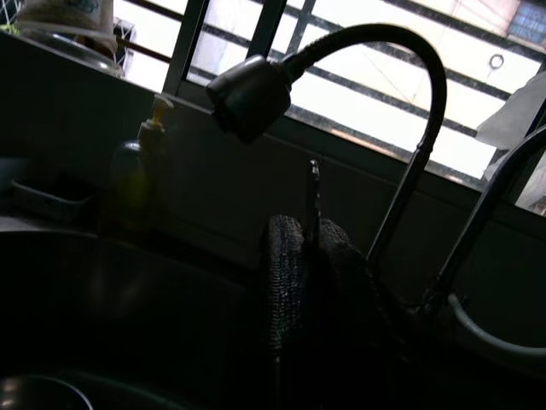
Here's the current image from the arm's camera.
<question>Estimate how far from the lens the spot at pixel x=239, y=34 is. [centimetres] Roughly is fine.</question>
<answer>Roughly 53 centimetres from the viewpoint.</answer>
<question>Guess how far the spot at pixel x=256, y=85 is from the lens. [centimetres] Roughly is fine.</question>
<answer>It's about 23 centimetres away.</answer>
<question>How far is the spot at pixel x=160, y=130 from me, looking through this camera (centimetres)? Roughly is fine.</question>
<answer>Maybe 41 centimetres.</answer>
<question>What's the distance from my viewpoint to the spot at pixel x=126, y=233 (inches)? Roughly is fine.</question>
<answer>Roughly 17 inches.</answer>
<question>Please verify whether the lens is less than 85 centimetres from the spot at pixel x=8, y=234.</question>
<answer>yes</answer>
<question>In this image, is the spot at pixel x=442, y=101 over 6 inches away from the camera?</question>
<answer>yes</answer>
